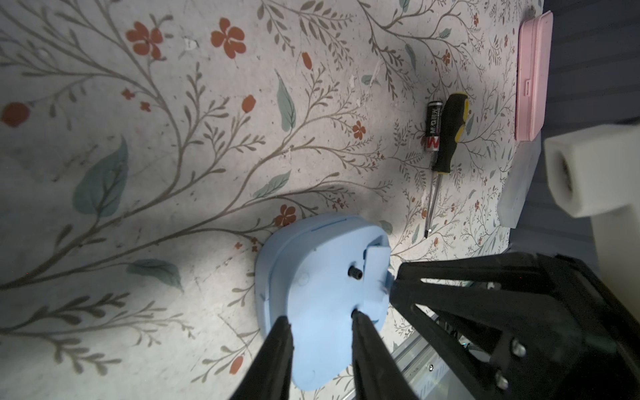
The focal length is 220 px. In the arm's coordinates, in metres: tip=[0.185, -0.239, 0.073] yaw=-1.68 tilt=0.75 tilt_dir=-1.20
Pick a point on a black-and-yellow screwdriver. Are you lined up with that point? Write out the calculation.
Black-and-yellow screwdriver: at (450, 133)
Going straight down, the gripper lands at: (294, 305)
Gap right in the image ~ 0.206 m
Gap up in the image ~ 0.092 m
Image right, in the arm's axes = (cos(yaw), sin(yaw)) = (cos(-1.68), sin(-1.68)) = (-0.109, -0.994)
Image up, in the arm's axes = (-sin(yaw), cos(yaw)) = (0.994, -0.109)
Move = gap right * image right + gap up * image up = 0.206 * (-0.109, -0.994) + 0.092 * (0.994, -0.109) = (0.069, -0.215) m
Target = tip + move = (0.185, -0.239) + (0.069, -0.215) = (0.254, -0.454) m
Length of the move = sqrt(0.069**2 + (-0.215)**2) = 0.226 m
Lined up (within 0.02 m)? 0.226 >= 0.02, so no
